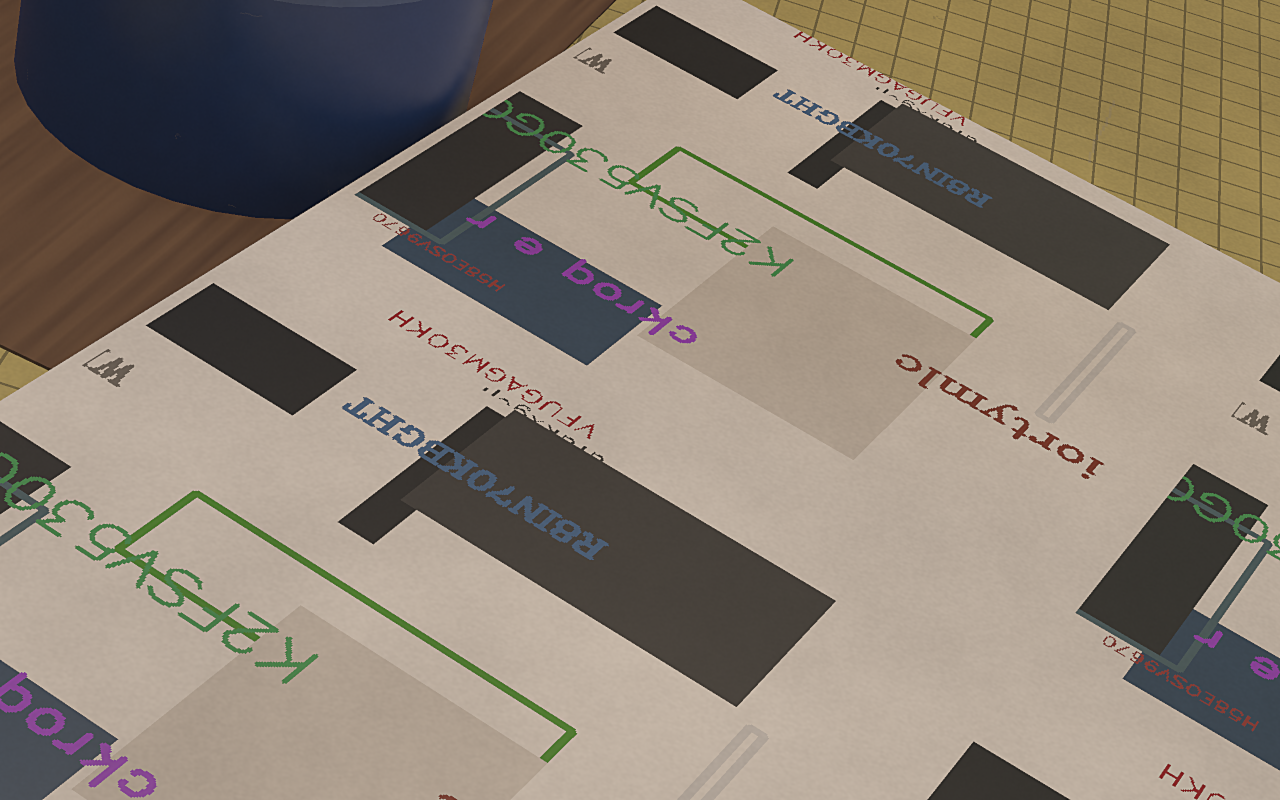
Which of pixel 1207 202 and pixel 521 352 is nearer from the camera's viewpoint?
pixel 521 352

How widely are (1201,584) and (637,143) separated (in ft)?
0.39

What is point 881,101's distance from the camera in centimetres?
46.9

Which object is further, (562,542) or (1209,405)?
(1209,405)

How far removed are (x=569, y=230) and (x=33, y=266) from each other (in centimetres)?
8.2

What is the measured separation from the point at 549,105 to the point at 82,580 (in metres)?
0.14

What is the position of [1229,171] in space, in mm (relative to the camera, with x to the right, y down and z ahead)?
(114, -44, 515)

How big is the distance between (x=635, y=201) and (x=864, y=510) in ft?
0.24

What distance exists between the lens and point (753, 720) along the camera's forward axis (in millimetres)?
338

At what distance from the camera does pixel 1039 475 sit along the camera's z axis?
0.39m

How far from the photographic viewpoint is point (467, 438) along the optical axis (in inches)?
14.49

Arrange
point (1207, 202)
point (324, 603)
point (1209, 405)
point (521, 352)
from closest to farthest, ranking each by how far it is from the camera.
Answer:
point (324, 603) < point (521, 352) < point (1209, 405) < point (1207, 202)

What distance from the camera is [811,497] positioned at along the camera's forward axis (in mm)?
377

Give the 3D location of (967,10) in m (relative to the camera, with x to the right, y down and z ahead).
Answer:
(0.067, -0.079, 0.540)

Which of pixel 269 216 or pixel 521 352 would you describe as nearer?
pixel 521 352

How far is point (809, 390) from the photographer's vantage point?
1.301 ft

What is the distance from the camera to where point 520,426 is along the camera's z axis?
1.224 ft

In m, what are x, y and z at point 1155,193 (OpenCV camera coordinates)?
(0.097, -0.039, 0.501)

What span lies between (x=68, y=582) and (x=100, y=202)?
0.344ft

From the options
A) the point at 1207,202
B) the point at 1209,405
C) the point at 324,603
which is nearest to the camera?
the point at 324,603

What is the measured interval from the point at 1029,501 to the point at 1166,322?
0.203 ft

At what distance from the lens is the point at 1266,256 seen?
0.49 m

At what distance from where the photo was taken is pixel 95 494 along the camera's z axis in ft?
1.12
